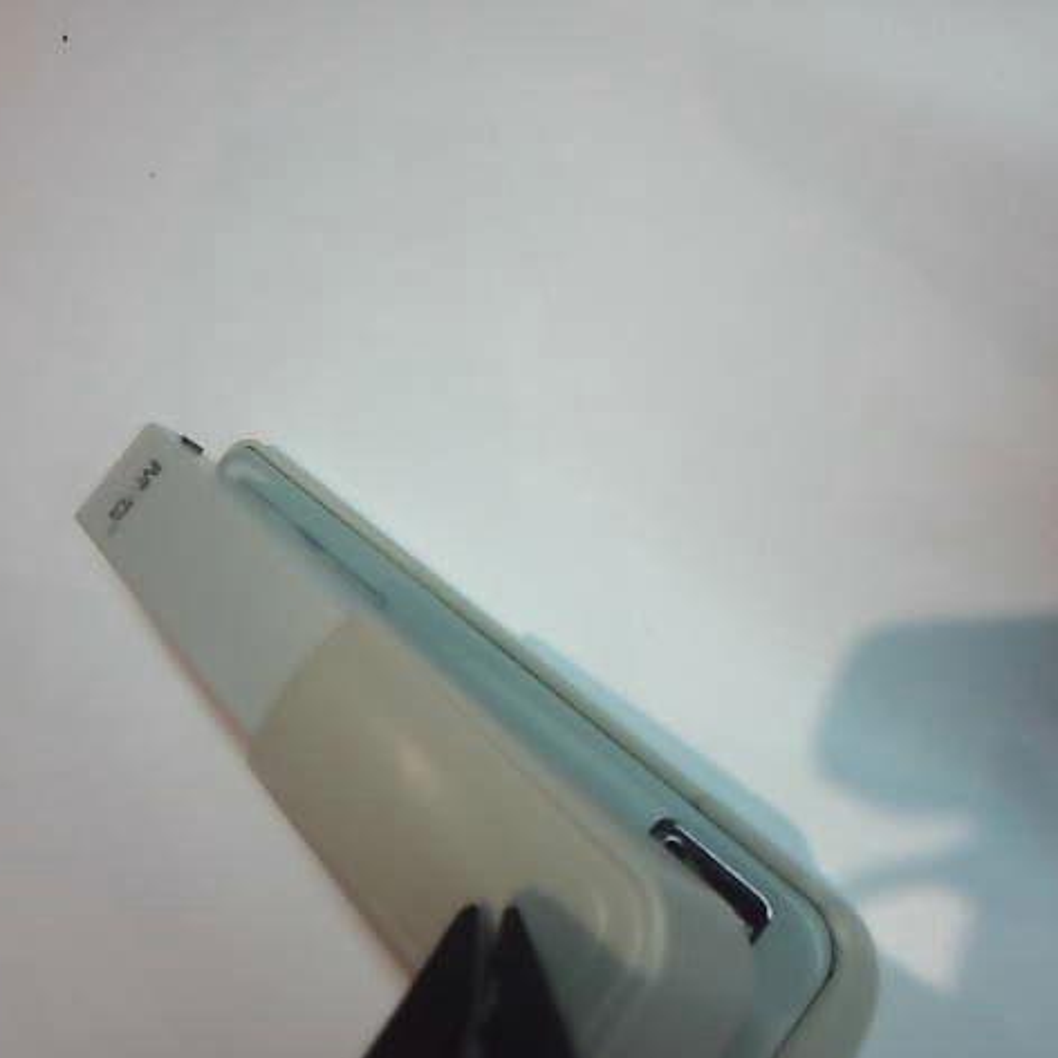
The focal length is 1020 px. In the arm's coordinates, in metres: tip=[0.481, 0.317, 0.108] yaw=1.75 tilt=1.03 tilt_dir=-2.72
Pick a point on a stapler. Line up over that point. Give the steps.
Stapler: at (453, 774)
Where the gripper would land: (533, 937)
Gap right in the picture ≈ -0.011 m
Gap up in the picture ≈ 0.017 m
Picture right, in the arm's axes = (cos(yaw), sin(yaw)) = (cos(1.75), sin(1.75)) = (-0.178, 0.984)
Picture up, in the arm's axes = (-sin(yaw), cos(yaw)) = (-0.984, -0.178)
Move = gap right * picture right + gap up * picture up = -0.011 * (-0.178, 0.984) + 0.017 * (-0.984, -0.178) = (-0.015, -0.014) m
New position = tip + move = (0.481, 0.317) + (-0.015, -0.014) = (0.466, 0.303) m
Length of the move = sqrt((-0.015)^2 + (-0.014)^2) = 0.021 m
Lined up before moving (within 0.02 m)? 0.021 >= 0.02, so no
